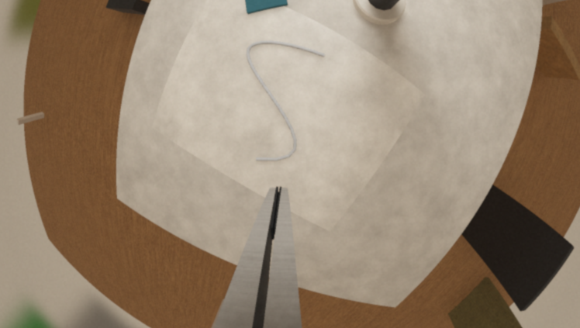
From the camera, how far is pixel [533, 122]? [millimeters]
About 949 millimeters

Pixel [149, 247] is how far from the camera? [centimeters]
About 174.9 centimeters

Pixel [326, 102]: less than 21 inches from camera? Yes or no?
Yes

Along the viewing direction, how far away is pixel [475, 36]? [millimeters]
About 258 millimeters

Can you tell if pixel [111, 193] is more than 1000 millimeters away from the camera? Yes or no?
Yes

